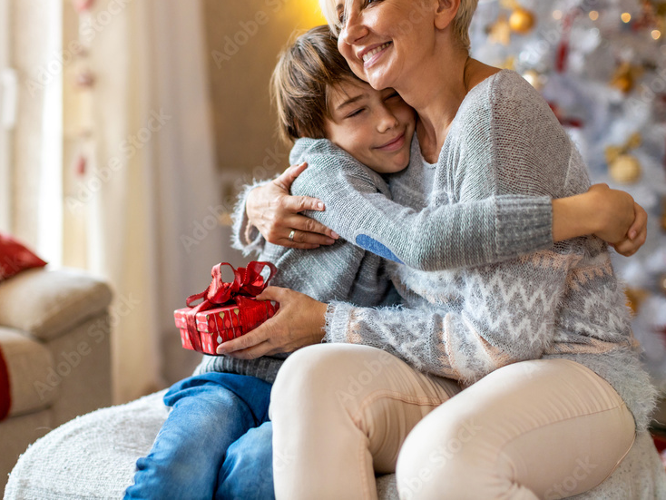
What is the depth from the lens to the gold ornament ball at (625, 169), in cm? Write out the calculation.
Edge pixels: (608, 169), (641, 169)
Real size across the view: about 11.3 cm
Size in the image = 641 - 608 = 33 px
Focal length: about 730 px
Depth = focal length * real size / size in the image = 730 * 11.3 / 33 = 250.0 cm
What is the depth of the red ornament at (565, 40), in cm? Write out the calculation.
Edge pixels: (572, 9), (558, 72)
Real size across the view: about 22.6 cm
Size in the image = sqrt((572 - 558)^2 + (72 - 9)^2) = 65 px
Depth = focal length * real size / size in the image = 730 * 22.6 / 65 = 253.8 cm
